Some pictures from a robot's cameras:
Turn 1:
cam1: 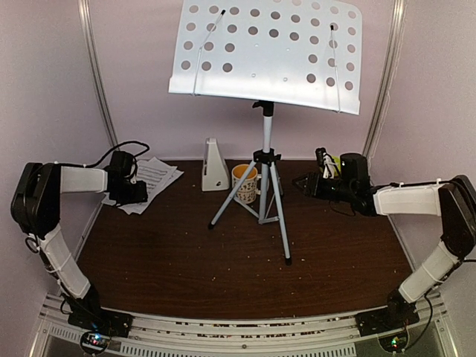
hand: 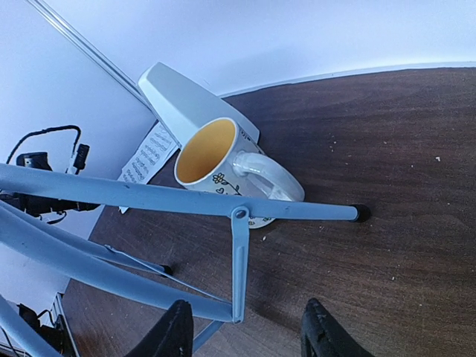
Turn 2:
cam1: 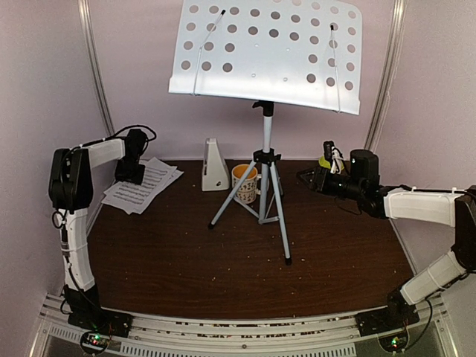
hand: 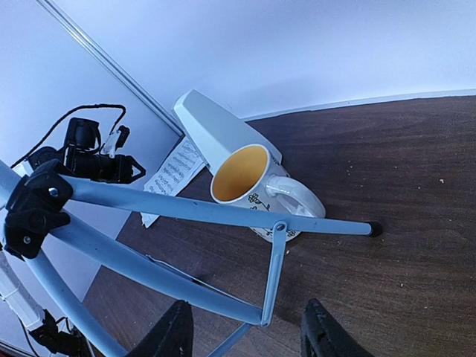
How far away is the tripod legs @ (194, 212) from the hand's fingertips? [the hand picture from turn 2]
around 7.9 centimeters
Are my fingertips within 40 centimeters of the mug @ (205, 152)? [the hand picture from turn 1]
yes
